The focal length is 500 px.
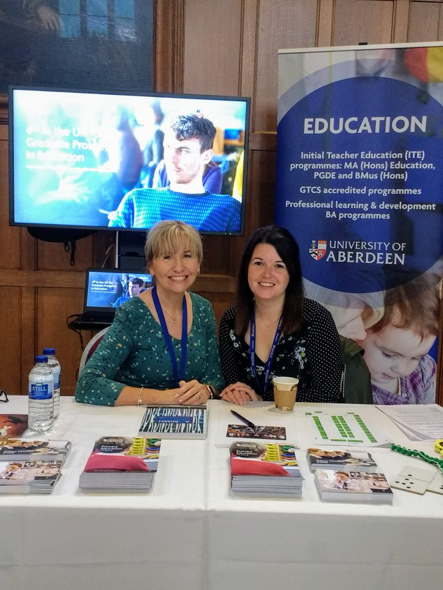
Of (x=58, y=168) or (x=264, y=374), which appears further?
(x=58, y=168)

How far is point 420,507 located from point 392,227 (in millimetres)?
1970

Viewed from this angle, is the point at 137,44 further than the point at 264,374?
Yes

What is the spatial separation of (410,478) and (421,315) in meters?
1.79

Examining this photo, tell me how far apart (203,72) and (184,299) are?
185cm

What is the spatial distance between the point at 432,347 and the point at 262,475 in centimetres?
202

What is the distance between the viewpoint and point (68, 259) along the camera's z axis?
320 centimetres

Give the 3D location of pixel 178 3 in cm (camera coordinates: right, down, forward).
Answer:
(-26, -177, 302)

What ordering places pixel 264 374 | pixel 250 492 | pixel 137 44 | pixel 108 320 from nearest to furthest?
1. pixel 250 492
2. pixel 264 374
3. pixel 108 320
4. pixel 137 44

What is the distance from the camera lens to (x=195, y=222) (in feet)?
9.23

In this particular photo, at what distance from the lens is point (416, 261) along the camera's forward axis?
268 centimetres

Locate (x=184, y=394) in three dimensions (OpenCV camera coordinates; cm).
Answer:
(-12, 31, 156)

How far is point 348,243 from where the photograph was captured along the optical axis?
2.74m

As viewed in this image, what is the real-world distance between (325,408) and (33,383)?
89 cm

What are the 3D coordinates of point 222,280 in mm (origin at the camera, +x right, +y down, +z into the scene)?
(5, -95, 3160)

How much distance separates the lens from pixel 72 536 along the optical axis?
921mm

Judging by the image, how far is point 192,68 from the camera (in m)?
3.08

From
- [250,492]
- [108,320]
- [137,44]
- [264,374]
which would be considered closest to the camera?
[250,492]

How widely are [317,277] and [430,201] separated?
0.71 m

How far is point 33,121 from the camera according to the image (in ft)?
8.95

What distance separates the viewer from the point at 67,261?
3.21m

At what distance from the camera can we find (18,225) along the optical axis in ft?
9.28
